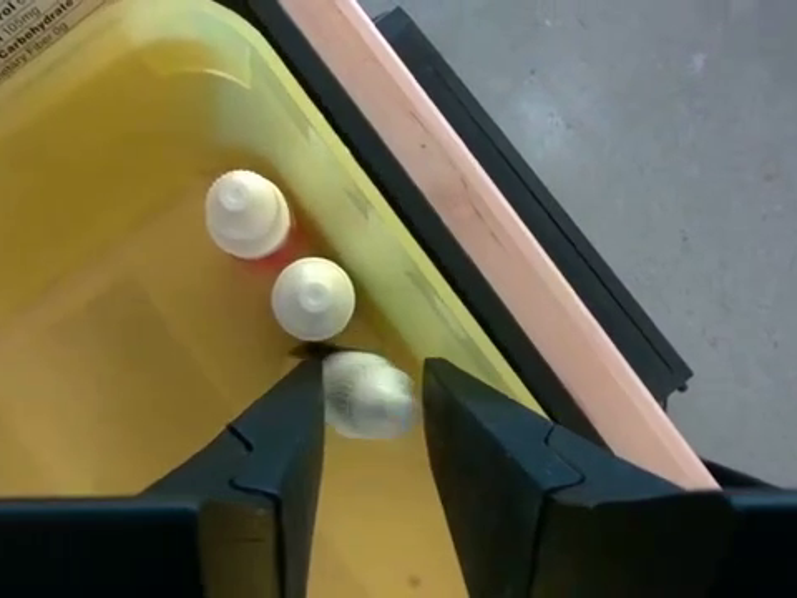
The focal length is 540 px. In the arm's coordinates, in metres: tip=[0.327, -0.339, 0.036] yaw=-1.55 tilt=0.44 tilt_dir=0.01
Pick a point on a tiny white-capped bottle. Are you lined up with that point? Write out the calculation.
Tiny white-capped bottle: pixel (314, 299)
Where the gripper would land: (383, 387)
Error right in the picture ≈ -0.014 m
Error up in the picture ≈ 0.016 m
Picture right, in the arm's axes = (cos(yaw), sin(yaw)) = (cos(-1.55), sin(-1.55)) = (0.021, -1.000)
Picture up, in the arm's axes = (-sin(yaw), cos(yaw)) = (1.000, 0.021)
Move = error right · picture right + error up · picture up = -0.014 · (0.021, -1.000) + 0.016 · (1.000, 0.021) = (0.016, 0.014) m
New position = tip + move = (0.327, -0.339) + (0.016, 0.014) = (0.343, -0.325) m
Length of the move = √(0.016² + 0.014²) = 0.021 m
Lined up (within 0.02 m)? 0.021 ≥ 0.02, so no
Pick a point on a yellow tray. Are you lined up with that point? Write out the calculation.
Yellow tray: pixel (45, 341)
Where the gripper would land: (383, 387)
Error right in the picture ≈ -0.087 m
Error up in the picture ≈ 0.009 m
Picture right, in the arm's axes = (cos(yaw), sin(yaw)) = (cos(-1.55), sin(-1.55)) = (0.021, -1.000)
Picture up, in the arm's axes = (-sin(yaw), cos(yaw)) = (1.000, 0.021)
Move = error right · picture right + error up · picture up = -0.087 · (0.021, -1.000) + 0.009 · (1.000, 0.021) = (0.007, 0.087) m
New position = tip + move = (0.327, -0.339) + (0.007, 0.087) = (0.334, -0.252) m
Length of the move = √(0.007² + 0.087²) = 0.087 m
Lined up (within 0.02 m)? 0.087 ≥ 0.02, so no
